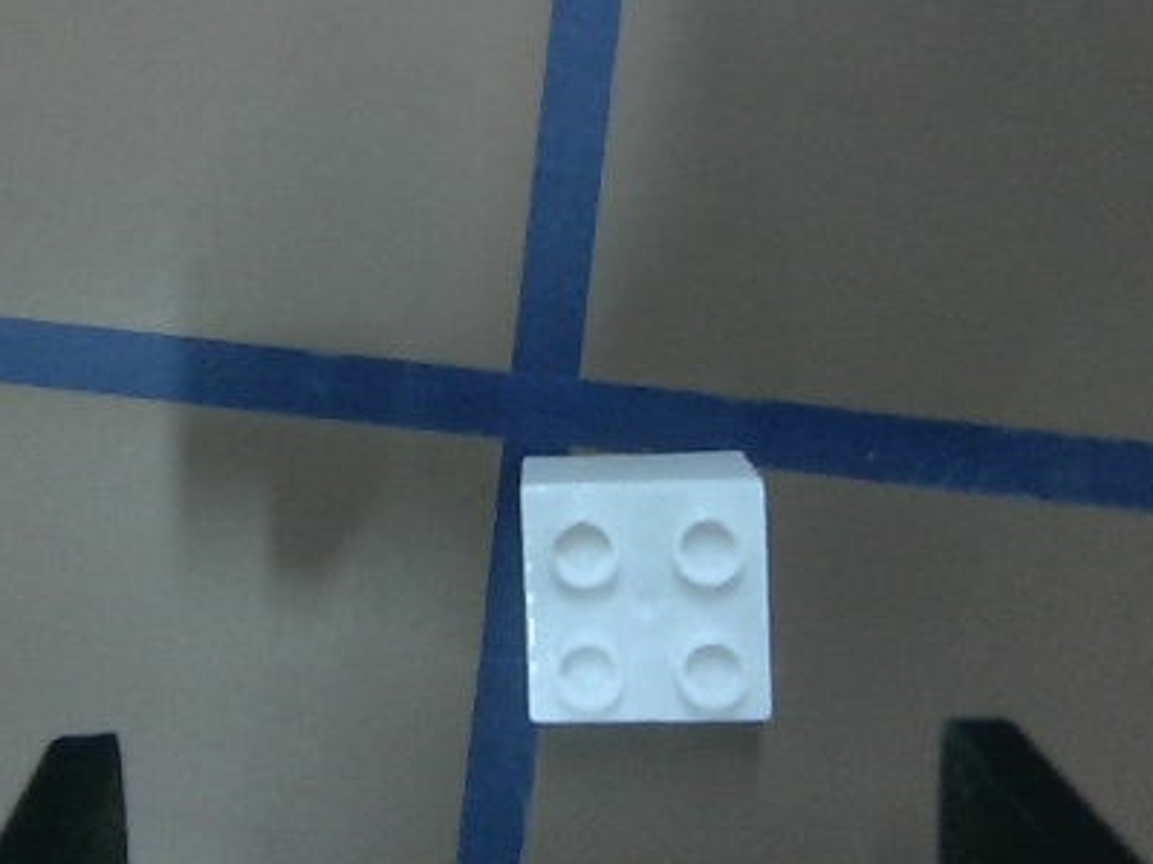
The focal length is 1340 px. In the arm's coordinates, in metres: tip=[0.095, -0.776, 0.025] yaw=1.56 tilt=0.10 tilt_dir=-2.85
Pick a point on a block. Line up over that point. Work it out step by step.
Block: at (645, 544)
Spot straight below the gripper: (514, 680)
Error right in the image ≈ 0.014 m
Error up in the image ≈ 0.028 m
Image right, in the arm's axes = (cos(yaw), sin(yaw)) = (cos(1.56), sin(1.56)) = (0.011, 1.000)
Image up, in the arm's axes = (-sin(yaw), cos(yaw)) = (-1.000, 0.011)
Move = error right × image right + error up × image up = 0.014 × (0.011, 1.000) + 0.028 × (-1.000, 0.011) = (-0.028, 0.014) m
Goal = tip + move = (0.095, -0.776) + (-0.028, 0.014) = (0.067, -0.762) m
Length of the move = √((-0.028)² + 0.014²) = 0.031 m
Lined up before the move (within 0.02 m)? 0.031 ≥ 0.02, so no
